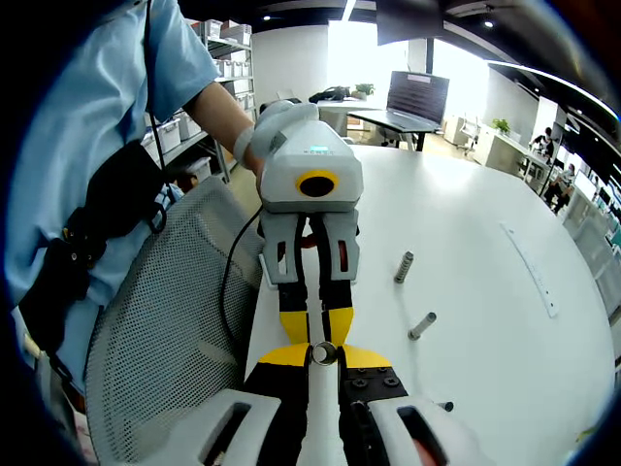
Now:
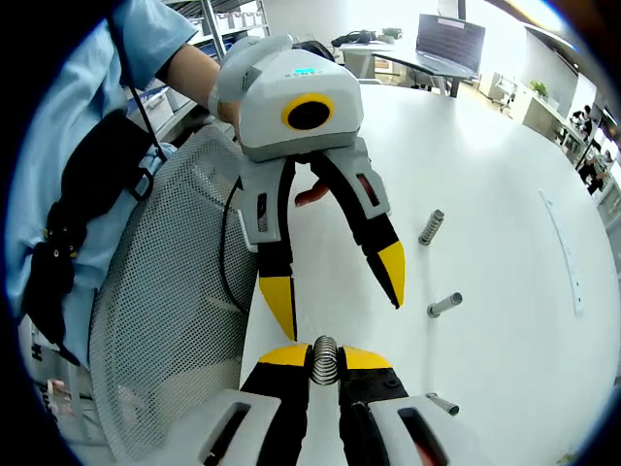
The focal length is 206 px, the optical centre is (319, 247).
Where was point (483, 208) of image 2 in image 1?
[449, 246]
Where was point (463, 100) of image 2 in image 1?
[429, 151]
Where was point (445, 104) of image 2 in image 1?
[413, 159]
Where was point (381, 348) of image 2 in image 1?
hidden
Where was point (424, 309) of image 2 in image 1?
[405, 335]
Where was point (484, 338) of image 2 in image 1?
[464, 351]
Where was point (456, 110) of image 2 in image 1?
[423, 163]
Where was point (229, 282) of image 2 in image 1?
[226, 321]
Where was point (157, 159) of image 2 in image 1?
[167, 198]
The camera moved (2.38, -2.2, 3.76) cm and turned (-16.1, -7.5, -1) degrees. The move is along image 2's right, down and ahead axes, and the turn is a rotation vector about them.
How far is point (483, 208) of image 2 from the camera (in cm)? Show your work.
Same point in image 1: (449, 246)
Lens distortion: too large to triangulate
Depth ≈ 25.3 cm
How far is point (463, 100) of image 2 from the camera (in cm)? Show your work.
Same point in image 1: (429, 151)
Lens distortion: too large to triangulate
Depth ≈ 45.7 cm
